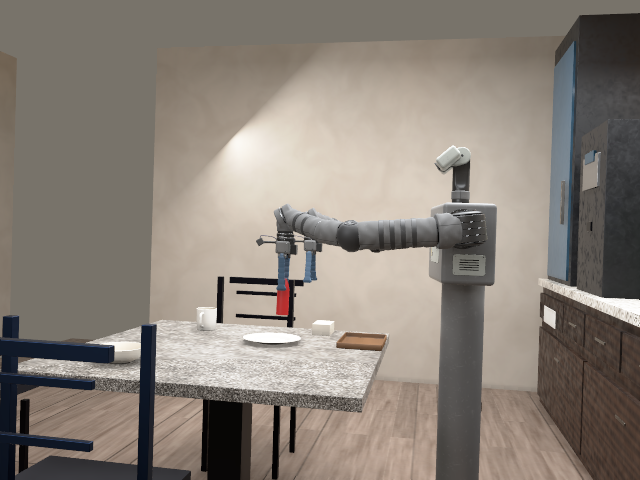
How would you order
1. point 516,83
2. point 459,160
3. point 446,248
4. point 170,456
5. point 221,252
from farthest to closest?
1. point 221,252
2. point 516,83
3. point 170,456
4. point 459,160
5. point 446,248

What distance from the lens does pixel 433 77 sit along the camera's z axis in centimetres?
478.7

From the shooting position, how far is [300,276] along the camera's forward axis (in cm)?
499.2

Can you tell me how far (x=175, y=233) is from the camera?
519.7 centimetres

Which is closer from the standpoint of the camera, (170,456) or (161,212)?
(170,456)

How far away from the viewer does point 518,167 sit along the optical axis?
4.67m

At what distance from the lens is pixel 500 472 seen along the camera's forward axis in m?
3.00

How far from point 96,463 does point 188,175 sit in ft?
12.24

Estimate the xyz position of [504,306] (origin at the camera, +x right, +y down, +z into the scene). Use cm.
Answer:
(146.9, 53.0, 468.9)

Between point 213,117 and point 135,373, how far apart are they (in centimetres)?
365.8

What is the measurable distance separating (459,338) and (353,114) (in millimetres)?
3199

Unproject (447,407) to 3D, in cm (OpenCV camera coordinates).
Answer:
(44.4, 58.3, 205.1)

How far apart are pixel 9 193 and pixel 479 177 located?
435.2 cm

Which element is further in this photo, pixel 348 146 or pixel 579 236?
pixel 348 146

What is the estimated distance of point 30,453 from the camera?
3.06 metres

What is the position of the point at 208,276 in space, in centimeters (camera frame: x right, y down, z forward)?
(-97.4, 31.9, 514.2)

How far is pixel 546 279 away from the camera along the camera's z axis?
169.53 inches

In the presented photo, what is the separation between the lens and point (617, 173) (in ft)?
9.69

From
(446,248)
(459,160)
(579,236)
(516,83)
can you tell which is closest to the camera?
(446,248)

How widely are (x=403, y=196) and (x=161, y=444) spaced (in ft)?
8.77

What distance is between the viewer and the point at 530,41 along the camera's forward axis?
4650 mm

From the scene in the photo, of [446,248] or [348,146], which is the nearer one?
[446,248]

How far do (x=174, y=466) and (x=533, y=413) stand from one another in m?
2.46
